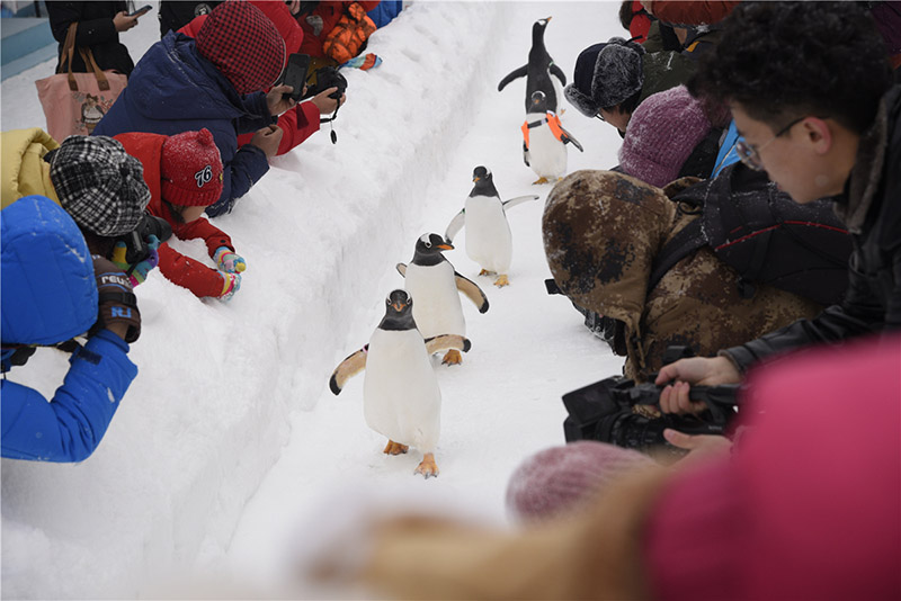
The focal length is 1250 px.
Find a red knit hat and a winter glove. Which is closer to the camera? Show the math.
Red knit hat: at (190, 169), depth ≈ 342.4 cm
Winter glove: at (115, 299), depth ≈ 250.7 cm
Comparison: 250.7 < 342.4
Answer: winter glove
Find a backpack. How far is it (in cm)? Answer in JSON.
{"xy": [763, 236], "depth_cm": 251.3}
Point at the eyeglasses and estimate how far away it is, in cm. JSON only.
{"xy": [755, 153], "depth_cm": 200.3}
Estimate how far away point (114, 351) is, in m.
2.490
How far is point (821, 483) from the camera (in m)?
1.247
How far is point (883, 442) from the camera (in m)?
1.248
